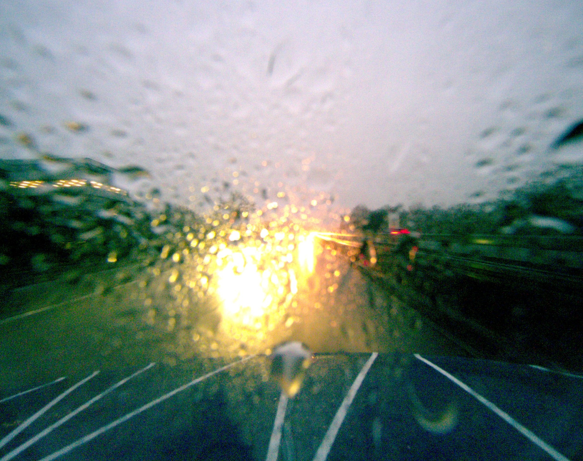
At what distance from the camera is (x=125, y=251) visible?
38193 mm

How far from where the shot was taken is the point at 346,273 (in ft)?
30.7

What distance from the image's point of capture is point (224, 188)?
41857 millimetres

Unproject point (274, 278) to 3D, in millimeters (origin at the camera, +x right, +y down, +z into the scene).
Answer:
(-596, 1750, 8673)

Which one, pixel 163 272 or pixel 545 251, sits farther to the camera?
pixel 163 272

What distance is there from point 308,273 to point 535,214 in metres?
27.9

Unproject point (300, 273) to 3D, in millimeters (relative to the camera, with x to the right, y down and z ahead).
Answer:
(396, 1744, 9545)

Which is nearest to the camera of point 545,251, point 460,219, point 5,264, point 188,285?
point 545,251

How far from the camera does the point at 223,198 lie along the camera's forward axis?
144 ft

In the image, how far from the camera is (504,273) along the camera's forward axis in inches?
180

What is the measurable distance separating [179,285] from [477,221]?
131 ft

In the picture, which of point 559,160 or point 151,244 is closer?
point 151,244

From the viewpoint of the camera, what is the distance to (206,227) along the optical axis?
7300cm

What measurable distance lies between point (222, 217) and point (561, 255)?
4120 centimetres

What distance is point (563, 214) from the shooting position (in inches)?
809

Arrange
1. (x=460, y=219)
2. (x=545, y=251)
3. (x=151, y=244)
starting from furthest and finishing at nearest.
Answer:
(x=151, y=244), (x=460, y=219), (x=545, y=251)

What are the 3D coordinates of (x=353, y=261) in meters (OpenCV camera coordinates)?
(3.20, 1.59, 12.13)

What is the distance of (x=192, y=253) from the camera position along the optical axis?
2068cm

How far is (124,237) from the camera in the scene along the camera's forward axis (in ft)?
125

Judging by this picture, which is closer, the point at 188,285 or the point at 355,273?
the point at 188,285

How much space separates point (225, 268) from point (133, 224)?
3923 centimetres

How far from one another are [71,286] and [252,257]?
23.4 feet

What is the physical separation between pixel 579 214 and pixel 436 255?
2276cm
